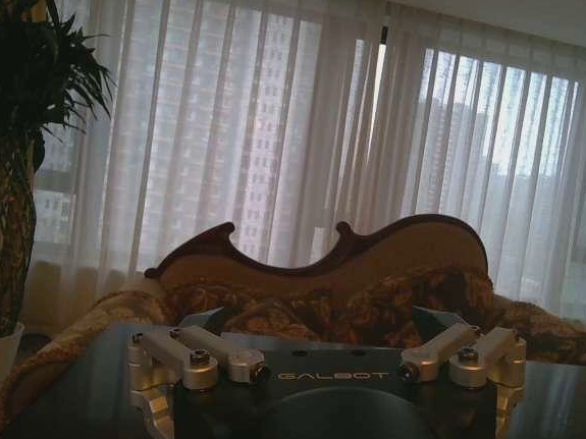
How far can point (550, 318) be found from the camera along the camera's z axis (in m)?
1.58

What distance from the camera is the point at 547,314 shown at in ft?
5.33

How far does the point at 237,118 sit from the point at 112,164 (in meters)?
0.78

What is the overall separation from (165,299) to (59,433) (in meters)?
1.28

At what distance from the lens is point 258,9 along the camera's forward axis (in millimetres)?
2407

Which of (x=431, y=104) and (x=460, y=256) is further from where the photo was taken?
(x=431, y=104)

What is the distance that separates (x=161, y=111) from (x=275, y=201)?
0.85 meters

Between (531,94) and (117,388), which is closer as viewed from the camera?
(117,388)

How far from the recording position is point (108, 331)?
61.5 cm

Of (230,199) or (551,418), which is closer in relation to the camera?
(551,418)

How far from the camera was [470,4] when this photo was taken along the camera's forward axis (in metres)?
2.19

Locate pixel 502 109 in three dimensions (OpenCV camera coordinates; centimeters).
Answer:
(142.6, -74.8, 269.3)

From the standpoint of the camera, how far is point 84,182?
92.23 inches

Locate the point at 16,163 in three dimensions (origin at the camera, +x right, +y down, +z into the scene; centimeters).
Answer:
(-110.6, -22.4, 161.1)

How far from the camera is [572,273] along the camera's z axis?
9.327 ft

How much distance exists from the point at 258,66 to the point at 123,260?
1409 millimetres

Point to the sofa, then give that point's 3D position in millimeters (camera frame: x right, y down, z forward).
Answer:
[329,278], at (174, 281, 1904)

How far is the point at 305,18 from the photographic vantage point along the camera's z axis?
245.2 cm
